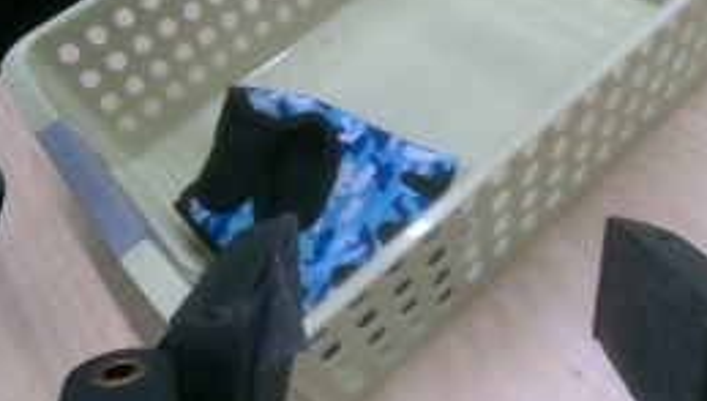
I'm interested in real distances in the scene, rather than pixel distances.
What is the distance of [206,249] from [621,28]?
0.763 feet

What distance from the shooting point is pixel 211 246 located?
0.865ft

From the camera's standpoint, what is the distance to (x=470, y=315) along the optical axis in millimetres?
234

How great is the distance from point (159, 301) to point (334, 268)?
0.261ft

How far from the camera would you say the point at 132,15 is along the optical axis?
29.5 cm

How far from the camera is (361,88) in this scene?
0.32 meters

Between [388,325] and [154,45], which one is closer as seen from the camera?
[388,325]

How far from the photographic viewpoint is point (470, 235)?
19.7cm

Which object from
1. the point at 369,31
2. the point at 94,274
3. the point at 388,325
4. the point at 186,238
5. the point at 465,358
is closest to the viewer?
the point at 388,325

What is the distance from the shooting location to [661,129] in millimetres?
258

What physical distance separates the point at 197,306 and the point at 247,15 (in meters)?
0.28

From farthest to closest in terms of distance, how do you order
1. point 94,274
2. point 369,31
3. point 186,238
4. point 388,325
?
point 369,31 → point 94,274 → point 186,238 → point 388,325

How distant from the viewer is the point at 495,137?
0.28 m

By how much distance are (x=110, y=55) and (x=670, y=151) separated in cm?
26.6

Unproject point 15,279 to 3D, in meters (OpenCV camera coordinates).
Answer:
(-0.170, 0.040, 0.310)

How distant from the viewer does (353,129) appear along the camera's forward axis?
263mm

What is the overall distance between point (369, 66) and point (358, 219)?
11.6 cm

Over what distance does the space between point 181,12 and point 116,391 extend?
0.909ft

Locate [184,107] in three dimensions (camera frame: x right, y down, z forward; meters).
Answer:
(-0.092, -0.051, 0.336)

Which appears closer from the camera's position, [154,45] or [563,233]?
[563,233]

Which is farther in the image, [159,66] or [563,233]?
[159,66]

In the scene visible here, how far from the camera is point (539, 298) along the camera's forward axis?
0.23m

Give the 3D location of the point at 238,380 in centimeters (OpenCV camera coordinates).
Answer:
(-1.4, 2.2, 7.1)
